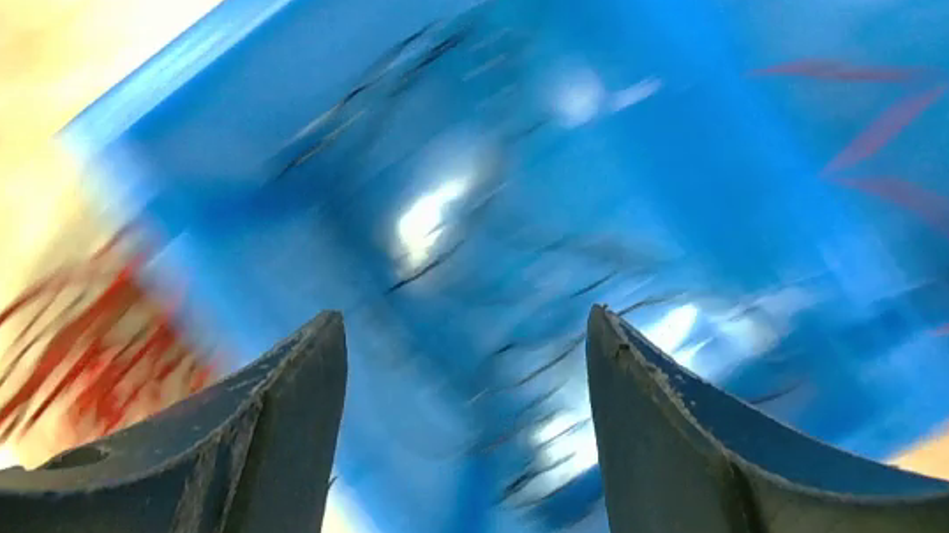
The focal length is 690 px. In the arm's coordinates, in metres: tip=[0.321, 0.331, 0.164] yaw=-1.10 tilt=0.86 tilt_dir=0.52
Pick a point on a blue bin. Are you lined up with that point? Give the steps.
Blue bin: pixel (690, 66)
Spot straight below the gripper: (487, 273)
Error right in the image ≈ 0.054 m
Error up in the image ≈ 0.061 m
Image right, in the arm's axes = (cos(yaw), sin(yaw)) = (cos(-1.10), sin(-1.10)) = (0.454, -0.891)
Image up, in the arm's axes = (-sin(yaw), cos(yaw)) = (0.891, 0.454)
Move = error right · image right + error up · image up = 0.054 · (0.454, -0.891) + 0.061 · (0.891, 0.454) = (0.079, -0.020) m
Target = tip + move = (0.321, 0.331) + (0.079, -0.020) = (0.400, 0.311) m
Length of the move = √(0.079² + (-0.020)²) = 0.081 m
Lined up (within 0.02 m)? 0.081 ≥ 0.02, so no
